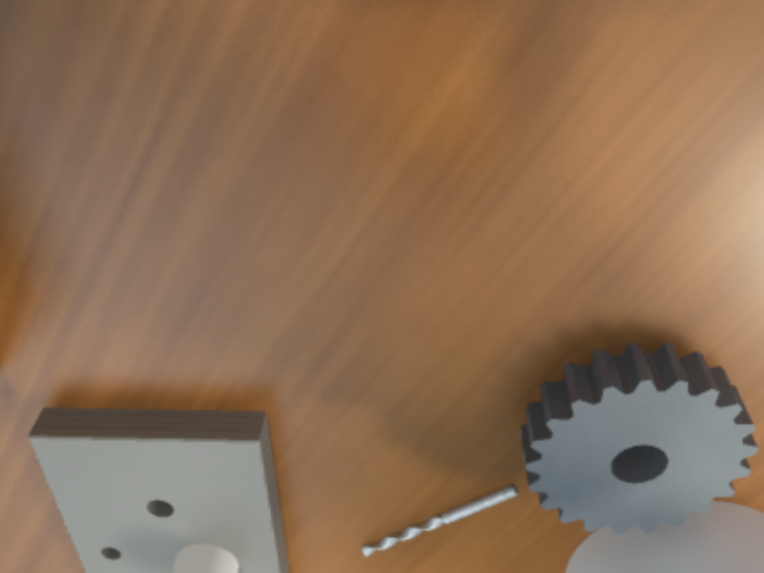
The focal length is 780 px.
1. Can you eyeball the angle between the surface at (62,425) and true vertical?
0°
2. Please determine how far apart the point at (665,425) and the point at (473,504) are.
0.06 m
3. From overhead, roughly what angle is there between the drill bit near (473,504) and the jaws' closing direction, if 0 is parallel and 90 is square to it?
36°
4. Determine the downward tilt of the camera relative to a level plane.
56°
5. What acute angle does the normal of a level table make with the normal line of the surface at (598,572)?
90°
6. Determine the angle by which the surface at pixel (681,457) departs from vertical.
90°
